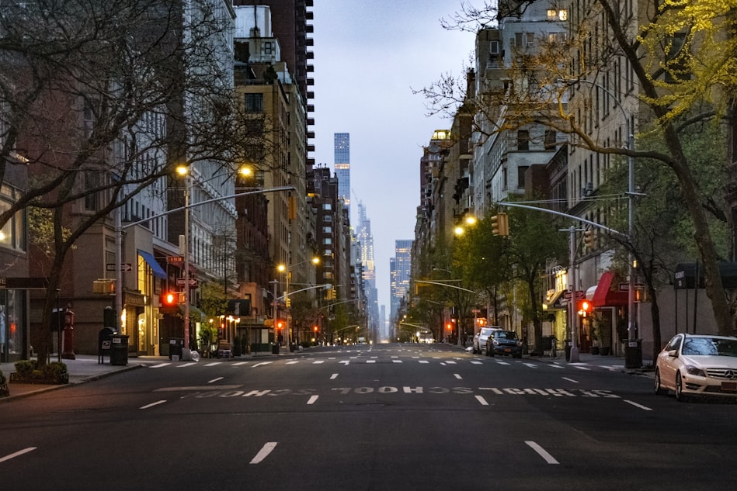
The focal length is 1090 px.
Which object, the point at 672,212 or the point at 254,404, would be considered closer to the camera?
the point at 254,404

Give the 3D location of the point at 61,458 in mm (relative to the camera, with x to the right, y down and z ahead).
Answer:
(-4052, 2811, 14399)

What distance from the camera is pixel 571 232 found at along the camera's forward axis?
181 feet

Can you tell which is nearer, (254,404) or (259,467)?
(259,467)

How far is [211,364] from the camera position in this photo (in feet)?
164

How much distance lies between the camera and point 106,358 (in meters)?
54.6

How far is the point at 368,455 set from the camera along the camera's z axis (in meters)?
14.1

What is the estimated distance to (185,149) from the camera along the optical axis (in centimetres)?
2853

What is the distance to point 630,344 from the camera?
1646 inches

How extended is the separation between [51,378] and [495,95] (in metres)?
15.7

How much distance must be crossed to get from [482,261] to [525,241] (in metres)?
8.78

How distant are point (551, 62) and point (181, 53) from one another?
964cm

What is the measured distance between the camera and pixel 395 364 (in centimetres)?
4226

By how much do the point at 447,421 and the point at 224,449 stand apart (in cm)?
516

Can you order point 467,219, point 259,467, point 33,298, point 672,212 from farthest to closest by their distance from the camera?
point 467,219 → point 33,298 → point 672,212 → point 259,467

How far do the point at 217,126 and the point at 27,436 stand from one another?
12.0 meters

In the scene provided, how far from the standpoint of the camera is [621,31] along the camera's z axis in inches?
1158

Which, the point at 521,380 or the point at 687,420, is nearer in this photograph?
the point at 687,420

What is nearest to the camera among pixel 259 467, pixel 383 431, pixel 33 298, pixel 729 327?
pixel 259 467

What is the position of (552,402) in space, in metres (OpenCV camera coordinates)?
(4.02, 3.44, 23.74)

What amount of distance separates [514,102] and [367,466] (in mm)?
19384

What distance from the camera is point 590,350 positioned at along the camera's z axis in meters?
70.8

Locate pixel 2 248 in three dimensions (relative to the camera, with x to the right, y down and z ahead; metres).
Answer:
(-15.12, 0.13, 45.05)
